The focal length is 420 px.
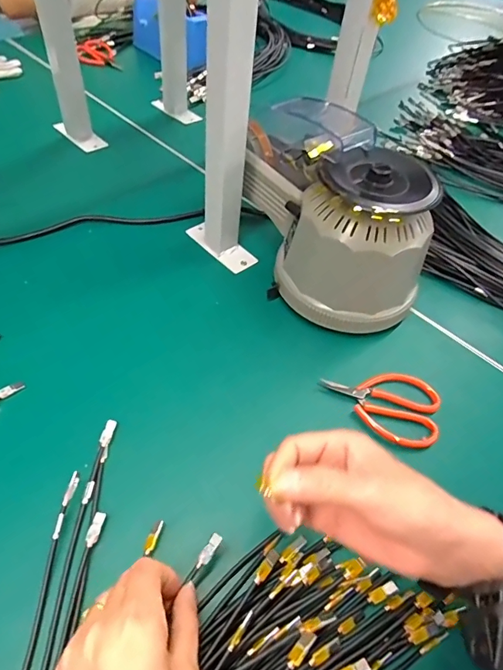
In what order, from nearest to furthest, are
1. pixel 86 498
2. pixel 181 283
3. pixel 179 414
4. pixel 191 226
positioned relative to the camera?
pixel 86 498
pixel 179 414
pixel 181 283
pixel 191 226

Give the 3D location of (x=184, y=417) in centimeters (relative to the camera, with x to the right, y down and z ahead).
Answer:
(-6.9, 8.5, 43.8)

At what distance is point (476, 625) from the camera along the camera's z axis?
0.219 metres

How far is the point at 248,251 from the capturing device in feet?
1.760

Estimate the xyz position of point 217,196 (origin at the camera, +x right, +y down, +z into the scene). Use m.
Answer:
(-0.038, -0.153, 0.470)

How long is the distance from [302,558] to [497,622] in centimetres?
13.4

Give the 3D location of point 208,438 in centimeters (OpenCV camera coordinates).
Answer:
(-4.4, 10.6, 43.6)

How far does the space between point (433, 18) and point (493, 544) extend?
173.8cm

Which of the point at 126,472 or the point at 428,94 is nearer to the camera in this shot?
the point at 126,472

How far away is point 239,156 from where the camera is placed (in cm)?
44.0

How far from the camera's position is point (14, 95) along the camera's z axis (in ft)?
2.421

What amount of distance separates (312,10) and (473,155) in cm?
83.3

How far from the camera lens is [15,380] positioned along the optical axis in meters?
0.393

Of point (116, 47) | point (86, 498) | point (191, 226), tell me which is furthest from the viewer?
point (116, 47)

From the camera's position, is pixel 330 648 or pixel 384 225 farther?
pixel 384 225

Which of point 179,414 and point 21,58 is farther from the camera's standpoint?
point 21,58

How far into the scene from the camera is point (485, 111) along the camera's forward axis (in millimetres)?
891

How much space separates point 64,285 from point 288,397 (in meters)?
0.280

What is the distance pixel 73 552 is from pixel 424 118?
3.055 feet

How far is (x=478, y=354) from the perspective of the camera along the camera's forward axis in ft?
1.515

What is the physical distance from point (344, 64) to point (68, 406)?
48.1 centimetres

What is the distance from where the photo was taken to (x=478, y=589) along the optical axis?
23.9 centimetres

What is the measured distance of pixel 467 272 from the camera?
1.718 feet
